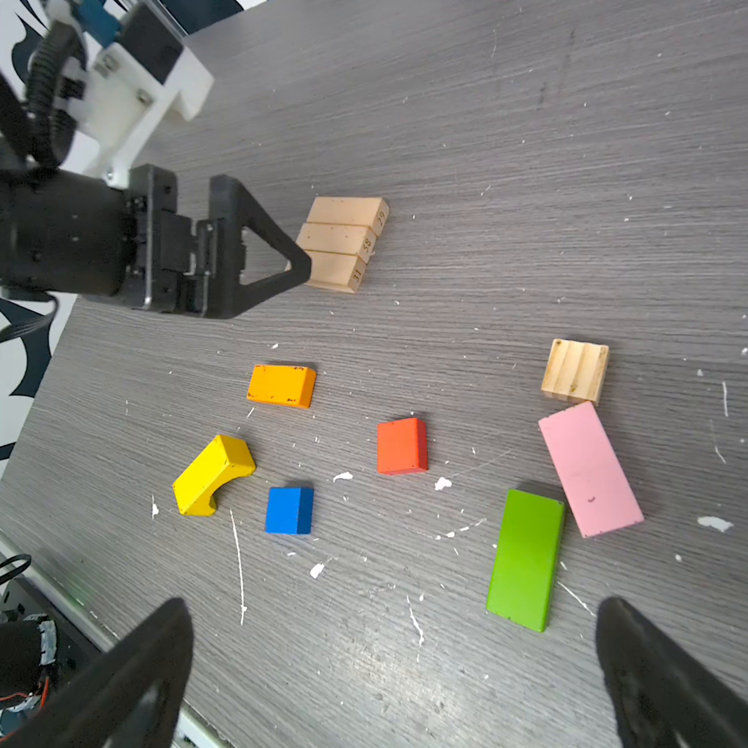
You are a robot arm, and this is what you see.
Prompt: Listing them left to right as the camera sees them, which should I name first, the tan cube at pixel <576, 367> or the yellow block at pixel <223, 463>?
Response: the yellow block

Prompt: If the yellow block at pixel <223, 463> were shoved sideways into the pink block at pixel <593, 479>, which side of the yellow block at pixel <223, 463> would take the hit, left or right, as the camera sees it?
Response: right

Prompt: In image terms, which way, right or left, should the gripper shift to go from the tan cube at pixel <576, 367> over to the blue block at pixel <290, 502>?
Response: left

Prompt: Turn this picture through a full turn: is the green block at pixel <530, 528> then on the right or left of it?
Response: right

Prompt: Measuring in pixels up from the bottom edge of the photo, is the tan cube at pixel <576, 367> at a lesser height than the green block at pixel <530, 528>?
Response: no

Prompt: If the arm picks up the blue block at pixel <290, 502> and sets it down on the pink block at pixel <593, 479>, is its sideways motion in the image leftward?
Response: no

